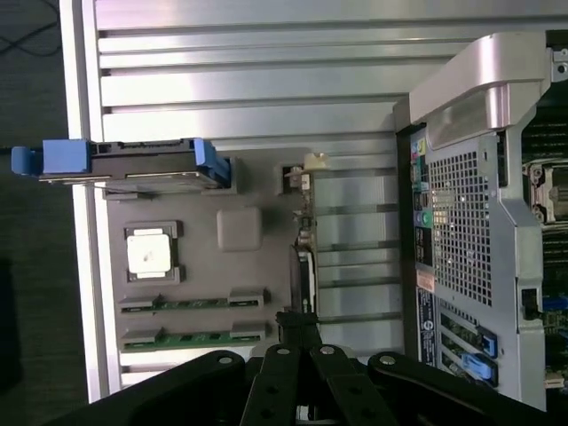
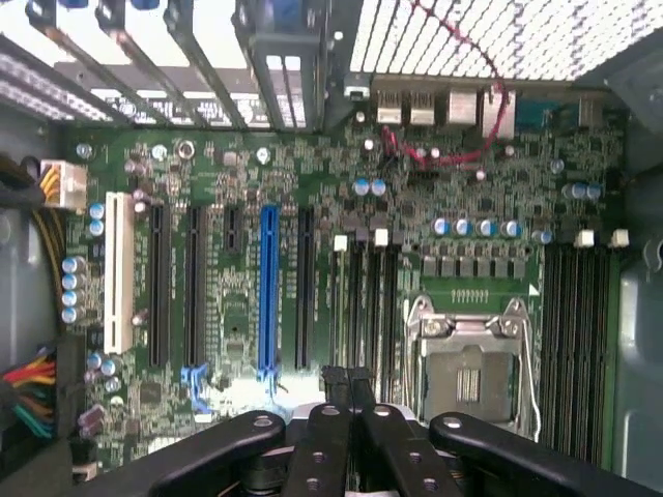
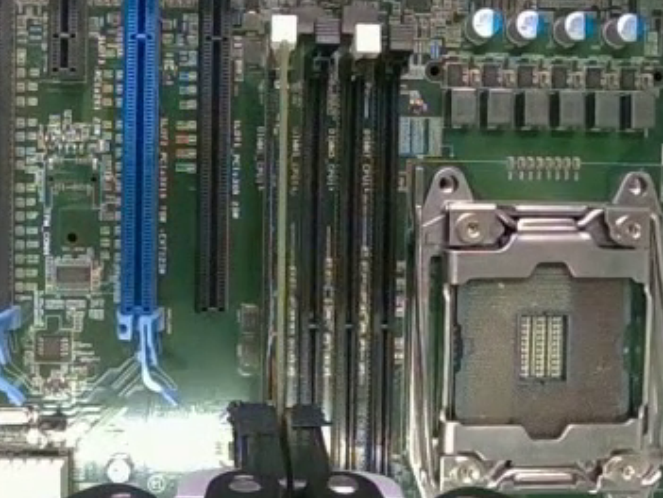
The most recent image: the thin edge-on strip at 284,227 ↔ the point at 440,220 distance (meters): 0.045
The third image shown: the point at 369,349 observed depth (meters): 0.218
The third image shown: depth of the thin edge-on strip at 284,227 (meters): 0.211
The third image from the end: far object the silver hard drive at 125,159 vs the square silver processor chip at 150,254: square silver processor chip
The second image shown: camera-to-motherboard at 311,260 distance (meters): 0.230
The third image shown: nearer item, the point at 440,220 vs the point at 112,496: point at 112,496
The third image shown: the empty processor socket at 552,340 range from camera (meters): 0.225
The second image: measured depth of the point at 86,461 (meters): 0.229
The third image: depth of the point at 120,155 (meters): 0.205
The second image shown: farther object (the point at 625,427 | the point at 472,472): point at 625,427
